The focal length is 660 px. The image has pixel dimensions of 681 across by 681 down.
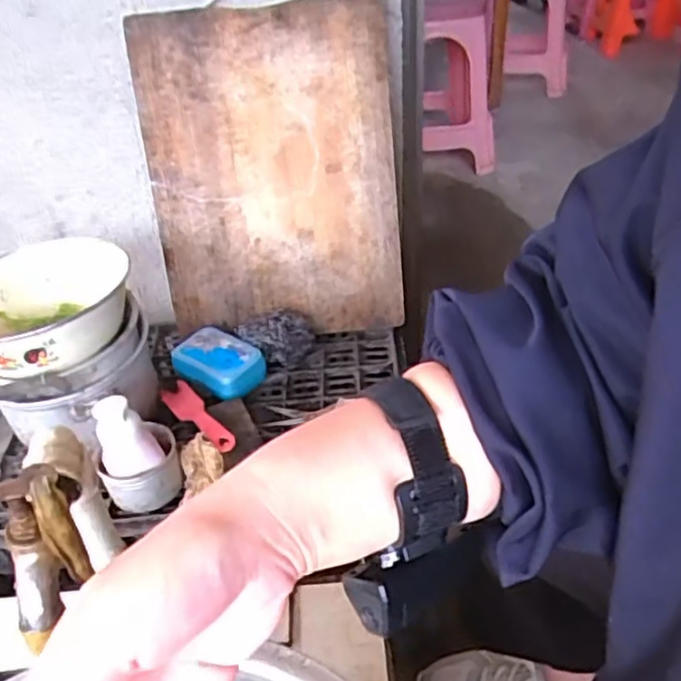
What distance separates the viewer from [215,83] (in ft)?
2.658

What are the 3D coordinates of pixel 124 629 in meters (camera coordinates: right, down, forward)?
(-0.073, 0.098, 0.223)

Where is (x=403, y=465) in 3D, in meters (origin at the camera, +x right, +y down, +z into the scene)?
(0.027, 0.054, 0.282)

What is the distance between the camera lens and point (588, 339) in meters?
0.293

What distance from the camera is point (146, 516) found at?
2.207 feet

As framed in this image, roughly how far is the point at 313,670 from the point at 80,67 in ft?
2.441

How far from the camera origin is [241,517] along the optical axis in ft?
0.812

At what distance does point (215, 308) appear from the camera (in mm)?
890

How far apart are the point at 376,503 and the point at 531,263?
0.471ft

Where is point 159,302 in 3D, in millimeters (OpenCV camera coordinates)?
(-289, -60, 1066)

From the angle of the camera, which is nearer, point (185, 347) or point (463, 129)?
point (185, 347)

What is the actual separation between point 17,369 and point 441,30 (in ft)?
5.598

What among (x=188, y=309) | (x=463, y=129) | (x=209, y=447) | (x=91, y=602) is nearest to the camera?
(x=91, y=602)

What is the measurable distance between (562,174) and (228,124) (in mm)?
1543

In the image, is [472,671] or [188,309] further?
[188,309]

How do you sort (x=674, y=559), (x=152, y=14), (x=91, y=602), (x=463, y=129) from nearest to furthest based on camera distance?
1. (x=91, y=602)
2. (x=674, y=559)
3. (x=152, y=14)
4. (x=463, y=129)

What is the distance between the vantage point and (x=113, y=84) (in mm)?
841

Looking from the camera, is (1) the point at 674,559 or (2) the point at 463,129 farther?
(2) the point at 463,129

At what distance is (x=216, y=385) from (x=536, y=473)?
57.0 cm

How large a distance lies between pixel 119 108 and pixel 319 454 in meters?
0.738

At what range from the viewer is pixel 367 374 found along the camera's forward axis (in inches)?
33.15

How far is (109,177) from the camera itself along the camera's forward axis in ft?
3.036

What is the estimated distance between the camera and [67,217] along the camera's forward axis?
96.5 centimetres
